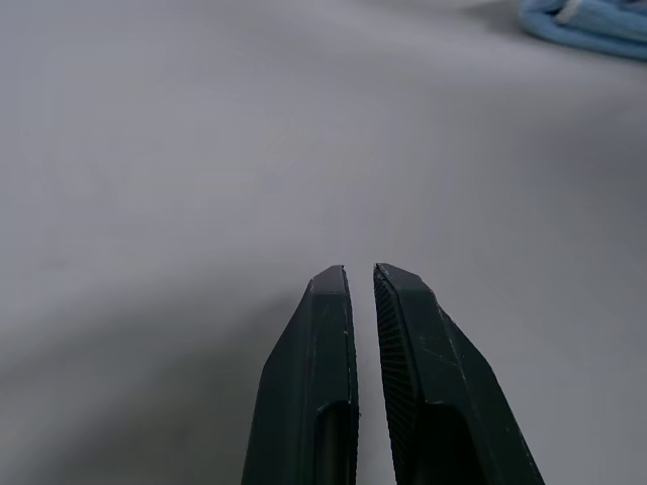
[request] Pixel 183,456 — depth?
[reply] About 8.5 cm
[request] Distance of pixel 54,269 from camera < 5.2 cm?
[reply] No
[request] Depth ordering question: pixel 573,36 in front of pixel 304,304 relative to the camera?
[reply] No
